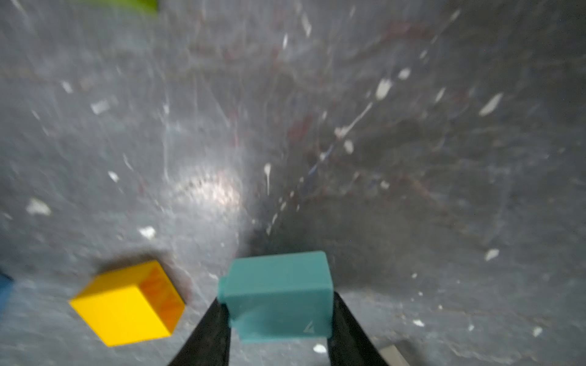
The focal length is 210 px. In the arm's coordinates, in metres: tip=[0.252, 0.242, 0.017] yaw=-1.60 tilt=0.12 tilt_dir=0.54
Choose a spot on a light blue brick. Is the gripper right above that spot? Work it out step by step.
Light blue brick: pixel (278, 285)
Spot straight below the gripper: (283, 300)
Error right in the image ≈ -0.001 m
Error up in the image ≈ 0.021 m
Image right, in the arm's axes = (cos(yaw), sin(yaw)) = (cos(-1.60), sin(-1.60)) = (-0.029, -1.000)
Image up, in the arm's axes = (-sin(yaw), cos(yaw)) = (1.000, -0.029)
Move = error right × image right + error up × image up = -0.001 × (-0.029, -1.000) + 0.021 × (1.000, -0.029) = (0.021, 0.000) m
New position = tip + move = (0.252, 0.242) + (0.021, 0.000) = (0.273, 0.242) m
Length of the move = √(0.021² + 0.000²) = 0.021 m
Lined up (within 0.02 m)? 0.021 ≥ 0.02, so no
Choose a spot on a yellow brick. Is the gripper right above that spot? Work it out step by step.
Yellow brick: pixel (127, 301)
Spot straight below the gripper: (283, 300)
Error right in the image ≈ -0.071 m
Error up in the image ≈ 0.001 m
Image right, in the arm's axes = (cos(yaw), sin(yaw)) = (cos(-1.60), sin(-1.60)) = (-0.029, -1.000)
Image up, in the arm's axes = (-sin(yaw), cos(yaw)) = (1.000, -0.029)
Move = error right × image right + error up × image up = -0.071 × (-0.029, -1.000) + 0.001 × (1.000, -0.029) = (0.003, 0.071) m
New position = tip + move = (0.252, 0.242) + (0.003, 0.071) = (0.255, 0.313) m
Length of the move = √(0.003² + 0.071²) = 0.071 m
Lined up (within 0.02 m)? 0.071 ≥ 0.02, so no
